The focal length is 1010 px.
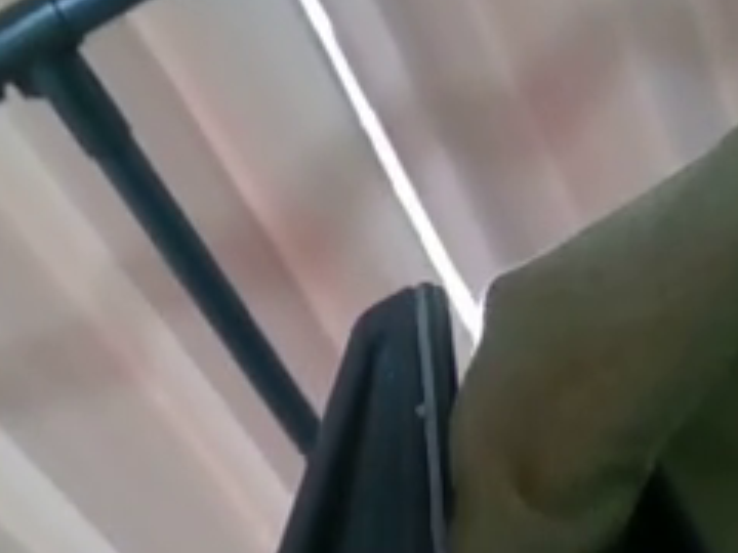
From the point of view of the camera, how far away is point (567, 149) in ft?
2.493

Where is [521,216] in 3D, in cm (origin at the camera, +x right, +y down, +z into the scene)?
(11.9, -4.6, 78.2)

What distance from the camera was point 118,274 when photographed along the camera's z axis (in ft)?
2.479

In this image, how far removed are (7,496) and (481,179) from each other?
0.480 m

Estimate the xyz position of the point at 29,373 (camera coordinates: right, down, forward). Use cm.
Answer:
(-26.8, 7.7, 78.5)

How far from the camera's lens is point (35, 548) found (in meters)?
0.874

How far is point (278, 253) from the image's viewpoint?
76.9cm

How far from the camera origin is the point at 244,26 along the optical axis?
68.4 cm

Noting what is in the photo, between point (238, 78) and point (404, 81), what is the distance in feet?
0.380

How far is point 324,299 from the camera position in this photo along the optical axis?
2.611 ft

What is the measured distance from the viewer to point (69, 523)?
86.5 cm

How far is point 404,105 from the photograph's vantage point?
725mm

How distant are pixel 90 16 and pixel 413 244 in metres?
0.430

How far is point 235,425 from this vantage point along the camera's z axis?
83.8 cm

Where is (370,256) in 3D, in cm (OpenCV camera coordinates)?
(0.2, -1.5, 78.4)

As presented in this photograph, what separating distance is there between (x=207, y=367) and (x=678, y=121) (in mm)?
416

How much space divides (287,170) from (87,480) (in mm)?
329
